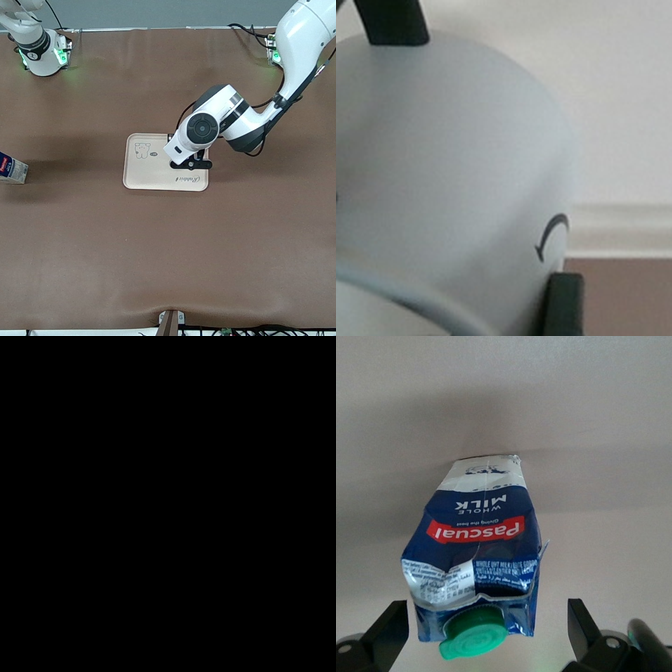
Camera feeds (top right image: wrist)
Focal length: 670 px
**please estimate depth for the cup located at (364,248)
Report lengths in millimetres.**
The camera is 120 millimetres from the cup located at (364,248).

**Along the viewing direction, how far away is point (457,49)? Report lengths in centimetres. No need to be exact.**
17 centimetres or so.

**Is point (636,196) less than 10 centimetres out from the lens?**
No

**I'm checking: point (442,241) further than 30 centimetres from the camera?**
No

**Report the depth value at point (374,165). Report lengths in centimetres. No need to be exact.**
It's 13 centimetres away.

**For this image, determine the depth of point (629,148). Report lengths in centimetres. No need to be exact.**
Point (629,148) sits about 26 centimetres away.

